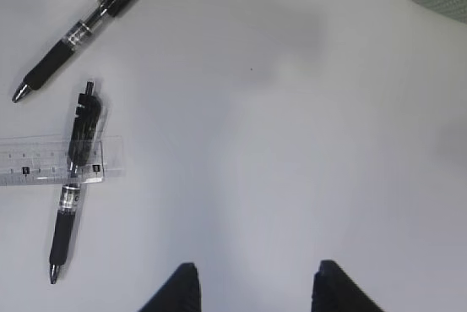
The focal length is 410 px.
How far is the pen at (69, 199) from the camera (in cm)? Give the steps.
True span ~ 14.7 cm
Opposite edges: (53, 284), (93, 85)
Span in pixels = sqrt((93 - 53)**2 + (284 - 85)**2) = 203 px
Depth = focal length * true span / span in pixels = 410 * 14.7 / 203 = 29.7 cm
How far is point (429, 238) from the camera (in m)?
0.320
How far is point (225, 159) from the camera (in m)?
0.307
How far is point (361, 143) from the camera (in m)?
0.310
